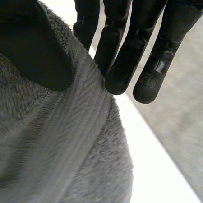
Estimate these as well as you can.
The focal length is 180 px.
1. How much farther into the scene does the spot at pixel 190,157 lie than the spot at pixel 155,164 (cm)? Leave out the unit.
7
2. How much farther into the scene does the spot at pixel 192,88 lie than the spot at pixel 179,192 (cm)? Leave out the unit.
9
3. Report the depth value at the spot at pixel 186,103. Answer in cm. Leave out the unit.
55
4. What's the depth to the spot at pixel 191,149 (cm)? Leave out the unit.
53
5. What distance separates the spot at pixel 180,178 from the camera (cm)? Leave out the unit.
51
